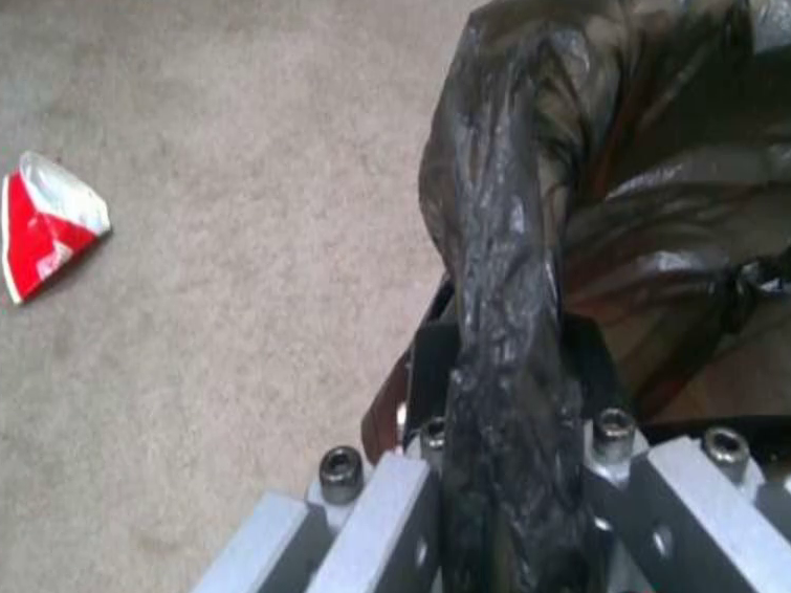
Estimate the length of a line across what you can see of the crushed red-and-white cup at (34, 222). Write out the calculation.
Physical size ≈ 12.1 cm
Edge pixels: (3, 184), (67, 261)
Size in pixels = √((67 − 3)² + (261 − 184)²) = 100 px
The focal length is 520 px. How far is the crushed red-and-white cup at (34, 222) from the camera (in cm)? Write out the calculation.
Distance = focal length × physical size / size in pixels = 520 × 12.1 / 100 = 62.9 cm
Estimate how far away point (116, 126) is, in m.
0.80
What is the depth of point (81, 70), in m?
0.86
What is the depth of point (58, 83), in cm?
83.1
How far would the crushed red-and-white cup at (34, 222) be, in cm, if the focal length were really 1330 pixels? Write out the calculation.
Distance = focal length × physical size / size in pixels = 1330 × 12.1 / 100 = 160.9 cm
